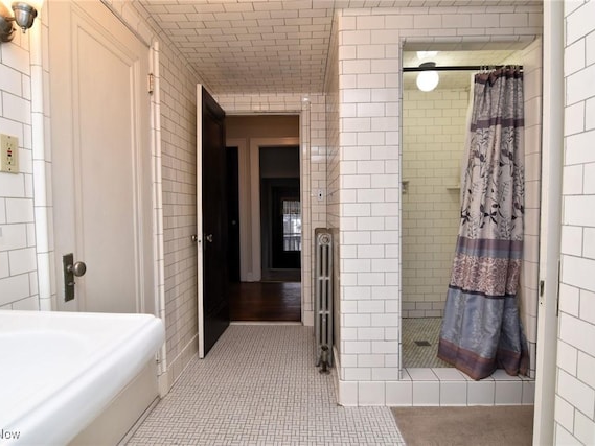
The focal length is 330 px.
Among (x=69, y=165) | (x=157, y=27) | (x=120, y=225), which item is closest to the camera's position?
(x=69, y=165)

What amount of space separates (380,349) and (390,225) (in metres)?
0.74

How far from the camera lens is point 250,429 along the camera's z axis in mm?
1746

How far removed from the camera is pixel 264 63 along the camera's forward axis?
8.35ft

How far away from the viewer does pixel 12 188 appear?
1.11 metres

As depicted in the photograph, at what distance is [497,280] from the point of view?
196 cm

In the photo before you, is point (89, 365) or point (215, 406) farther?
point (215, 406)

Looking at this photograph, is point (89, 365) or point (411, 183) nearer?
point (89, 365)

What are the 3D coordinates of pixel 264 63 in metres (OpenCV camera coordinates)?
(-0.26, -1.23, 2.55)

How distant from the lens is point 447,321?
215 centimetres

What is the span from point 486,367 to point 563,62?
167cm

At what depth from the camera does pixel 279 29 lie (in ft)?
6.83

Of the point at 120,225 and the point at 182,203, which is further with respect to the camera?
the point at 182,203

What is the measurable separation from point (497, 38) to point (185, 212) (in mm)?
2318

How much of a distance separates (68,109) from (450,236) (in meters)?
3.18

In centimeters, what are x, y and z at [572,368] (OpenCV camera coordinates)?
(73, 39, 88)

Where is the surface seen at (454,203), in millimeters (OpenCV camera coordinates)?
(1546, -196, 3287)

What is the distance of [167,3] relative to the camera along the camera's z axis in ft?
5.99

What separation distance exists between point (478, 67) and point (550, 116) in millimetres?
1489

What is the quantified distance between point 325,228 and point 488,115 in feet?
4.76

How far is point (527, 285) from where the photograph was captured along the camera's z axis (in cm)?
195

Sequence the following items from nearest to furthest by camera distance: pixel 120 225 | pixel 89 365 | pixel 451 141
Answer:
pixel 89 365
pixel 120 225
pixel 451 141

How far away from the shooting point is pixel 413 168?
10.8 ft
